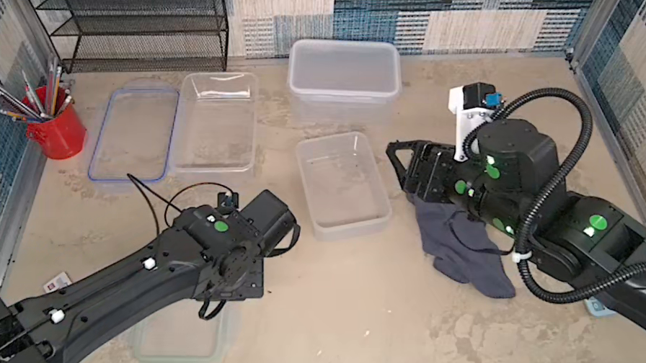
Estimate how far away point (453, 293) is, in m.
0.89
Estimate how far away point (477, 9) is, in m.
1.18
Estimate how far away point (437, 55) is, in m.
1.27
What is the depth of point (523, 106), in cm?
61.2
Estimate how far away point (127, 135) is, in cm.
111.1
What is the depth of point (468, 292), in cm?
88.2
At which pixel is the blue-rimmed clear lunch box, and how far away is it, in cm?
(215, 118), 113.4 cm
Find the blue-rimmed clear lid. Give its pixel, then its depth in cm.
(135, 135), 111.4 cm
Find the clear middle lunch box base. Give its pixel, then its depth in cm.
(346, 192), 101.3 cm
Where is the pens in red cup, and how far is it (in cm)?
(56, 93), 103.2 cm
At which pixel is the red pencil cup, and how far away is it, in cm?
(61, 137), 103.0 cm
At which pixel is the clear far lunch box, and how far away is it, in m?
(333, 81), 1.051 m
